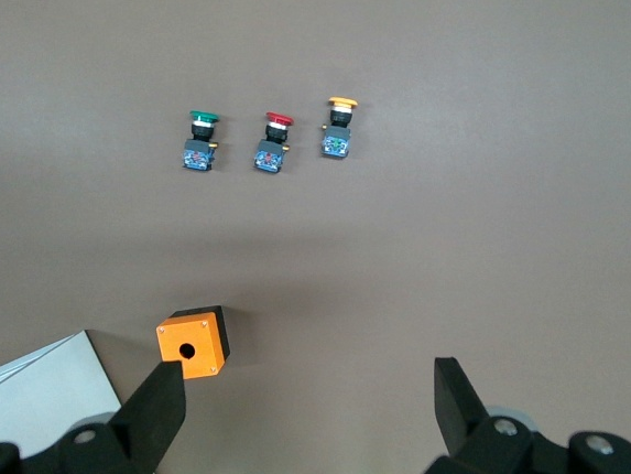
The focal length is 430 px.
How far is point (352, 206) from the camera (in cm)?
60.6
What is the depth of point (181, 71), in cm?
58.9
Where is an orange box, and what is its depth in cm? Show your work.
Location: (192, 336)
Endpoints: (160, 349), (226, 338)
Apparent span = √((226 - 160)² + (349 - 338)²) = 67 px
Actual span ≈ 8.8 cm
Distance = focal length · actual span / apparent span = 430 · 8.8 / 67 = 56.5 cm
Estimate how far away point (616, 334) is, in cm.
61.9
